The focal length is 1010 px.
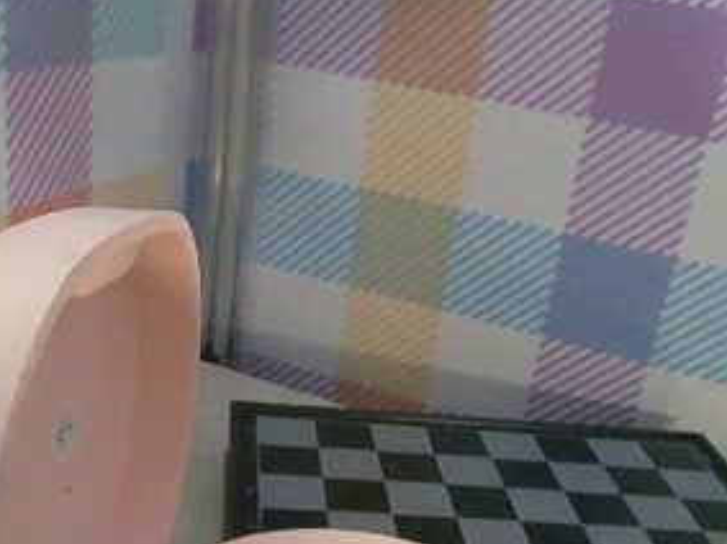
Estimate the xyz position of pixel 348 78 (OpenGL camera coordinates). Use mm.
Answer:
(-13, 156, -851)

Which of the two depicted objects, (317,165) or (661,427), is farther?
(317,165)

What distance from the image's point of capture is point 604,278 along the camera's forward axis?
2.633ft

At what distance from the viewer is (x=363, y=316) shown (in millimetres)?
896

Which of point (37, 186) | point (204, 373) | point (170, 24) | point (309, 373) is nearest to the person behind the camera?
point (37, 186)

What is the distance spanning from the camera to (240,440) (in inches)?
26.10

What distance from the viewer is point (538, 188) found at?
0.809 meters

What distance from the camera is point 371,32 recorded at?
83.5cm

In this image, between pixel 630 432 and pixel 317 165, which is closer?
pixel 630 432

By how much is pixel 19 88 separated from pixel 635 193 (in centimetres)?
44.6

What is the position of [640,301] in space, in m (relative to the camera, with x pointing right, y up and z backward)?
(0.215, -0.024, -0.795)

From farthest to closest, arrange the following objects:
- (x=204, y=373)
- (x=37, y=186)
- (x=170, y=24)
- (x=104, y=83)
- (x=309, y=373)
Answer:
(x=309, y=373) → (x=204, y=373) → (x=170, y=24) → (x=104, y=83) → (x=37, y=186)

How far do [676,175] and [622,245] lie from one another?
65 mm

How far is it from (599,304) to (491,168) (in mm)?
137

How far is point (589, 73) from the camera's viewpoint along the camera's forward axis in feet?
2.540

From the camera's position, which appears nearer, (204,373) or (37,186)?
(37,186)

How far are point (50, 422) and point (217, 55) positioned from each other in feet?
2.670

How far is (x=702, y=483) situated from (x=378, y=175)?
0.359 meters

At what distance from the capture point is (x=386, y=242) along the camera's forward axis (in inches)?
34.29

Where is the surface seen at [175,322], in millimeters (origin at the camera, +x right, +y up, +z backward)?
(-18, -5, -97)

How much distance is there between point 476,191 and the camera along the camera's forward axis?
829mm

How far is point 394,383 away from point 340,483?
0.277 metres

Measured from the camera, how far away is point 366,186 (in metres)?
0.867
